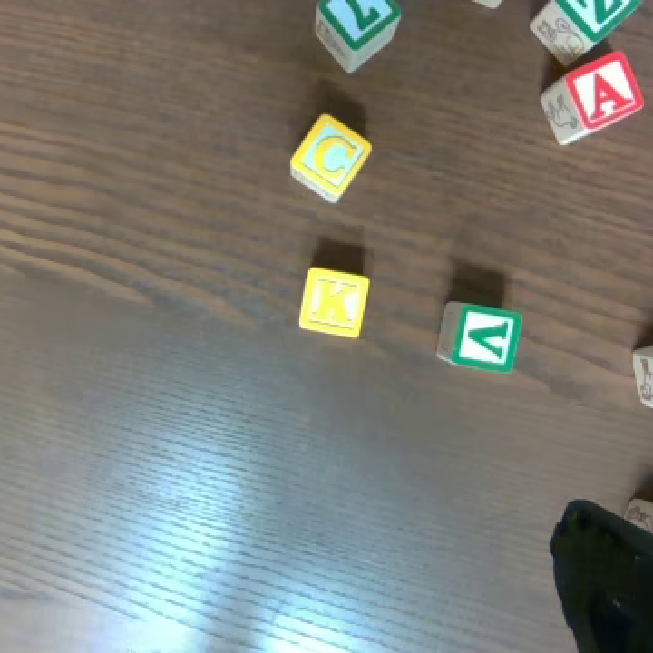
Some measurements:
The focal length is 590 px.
Q1. How far apart are the jaw tips and the yellow-faced cube at [332, 153]?
A1. about 22.4 centimetres

